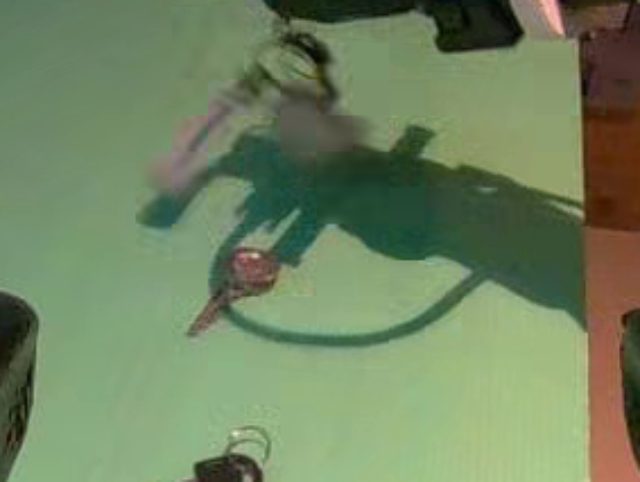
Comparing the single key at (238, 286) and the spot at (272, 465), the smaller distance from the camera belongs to the spot at (272, 465).
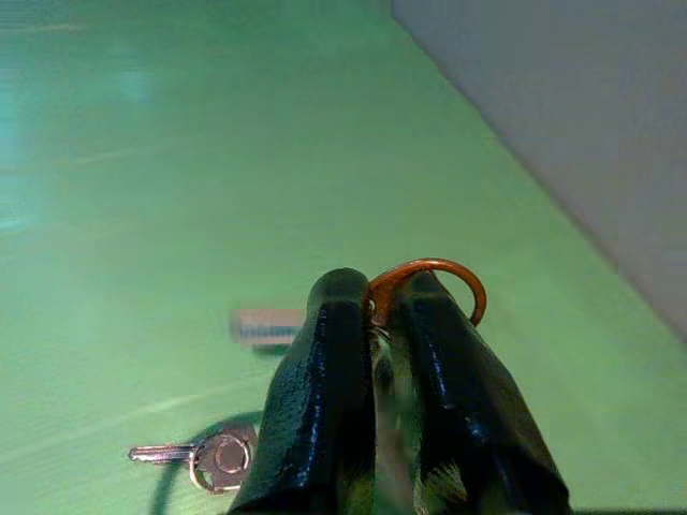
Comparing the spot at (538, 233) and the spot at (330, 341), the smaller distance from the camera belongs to the spot at (330, 341).
